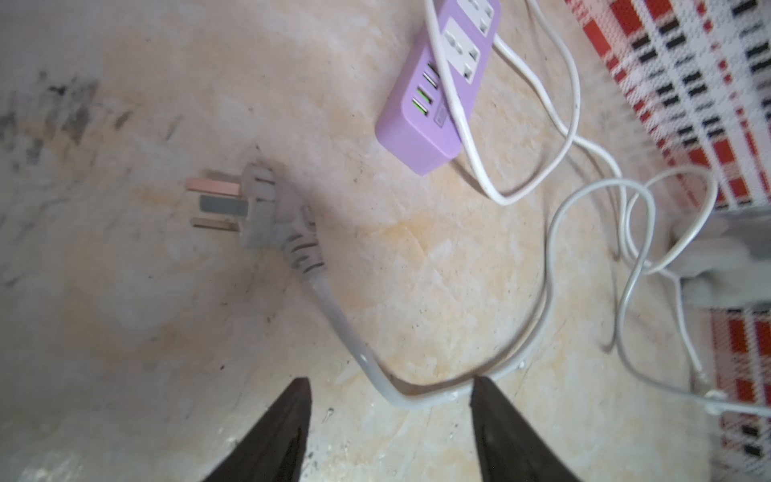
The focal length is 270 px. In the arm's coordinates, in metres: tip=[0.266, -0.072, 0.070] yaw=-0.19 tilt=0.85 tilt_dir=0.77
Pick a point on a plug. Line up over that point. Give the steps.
Plug: at (271, 213)
Going straight down, the gripper lands at: (327, 357)
Error right in the picture ≈ -0.035 m
Error up in the picture ≈ 0.068 m
Picture right, in the arm's axes = (cos(yaw), sin(yaw)) = (cos(-0.19), sin(-0.19)) = (0.982, -0.189)
Picture up, in the arm's axes = (-sin(yaw), cos(yaw)) = (0.189, 0.982)
Move = error right · picture right + error up · picture up = -0.035 · (0.982, -0.189) + 0.068 · (0.189, 0.982) = (-0.022, 0.073) m
Target = tip + move = (0.266, -0.072) + (-0.022, 0.073) = (0.244, 0.001) m
Distance to move = √((-0.022)² + 0.073²) = 0.076 m
Lined up before the move (within 0.02 m)? 0.076 ≥ 0.02, so no
